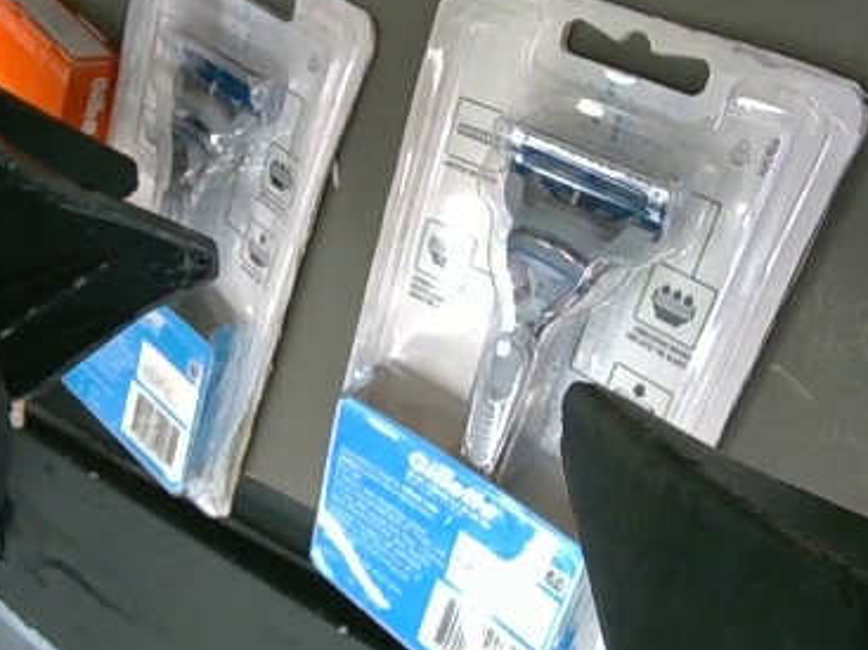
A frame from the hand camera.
Taken left-right from the claw, the orange pack near (1, 20) is located 11 cm to the left.
The sideways correction needed to align the end effector with the blister pack near (620, 173) is 7 cm to the right.
The fingertips would draw level with the orange pack near (1, 20) after a forward move of 22 cm.
